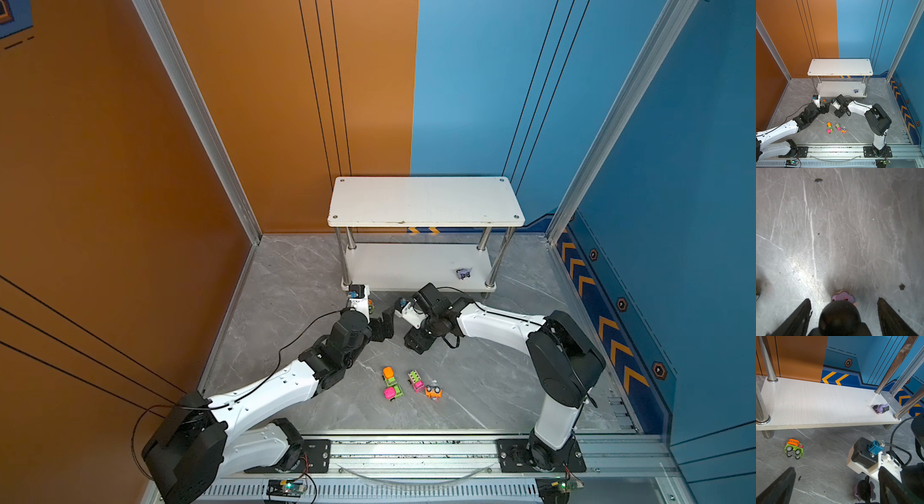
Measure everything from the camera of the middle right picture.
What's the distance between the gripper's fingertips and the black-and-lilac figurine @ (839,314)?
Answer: 0.7 in
